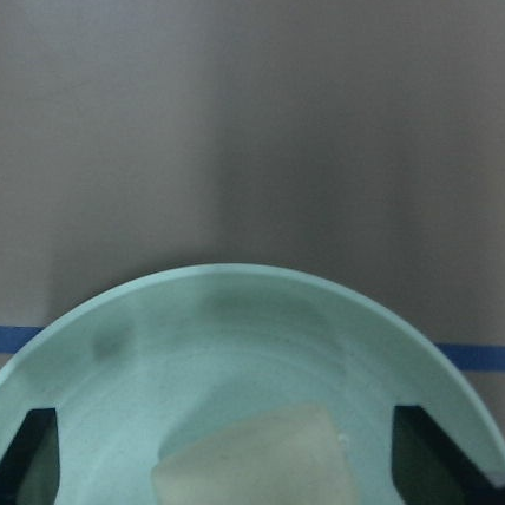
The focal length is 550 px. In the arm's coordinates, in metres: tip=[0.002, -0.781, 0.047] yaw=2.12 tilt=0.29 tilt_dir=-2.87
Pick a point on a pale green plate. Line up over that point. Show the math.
Pale green plate: pixel (179, 352)
Where the gripper would land: (206, 402)
Offset right in the picture ≈ -0.009 m
Offset up in the picture ≈ 0.017 m
Picture right, in the arm's axes = (cos(yaw), sin(yaw)) = (cos(2.12), sin(2.12)) = (-0.522, 0.853)
Picture up, in the arm's axes = (-sin(yaw), cos(yaw)) = (-0.853, -0.522)
Move = offset right × picture right + offset up × picture up = -0.009 × (-0.522, 0.853) + 0.017 × (-0.853, -0.522) = (-0.010, -0.017) m
Target = tip + move = (0.002, -0.781) + (-0.010, -0.017) = (-0.008, -0.798) m
Length of the move = √((-0.010)² + (-0.017)²) = 0.01972 m
Already lined up (within 0.02 m)? 0.01972 < 0.02, so yes
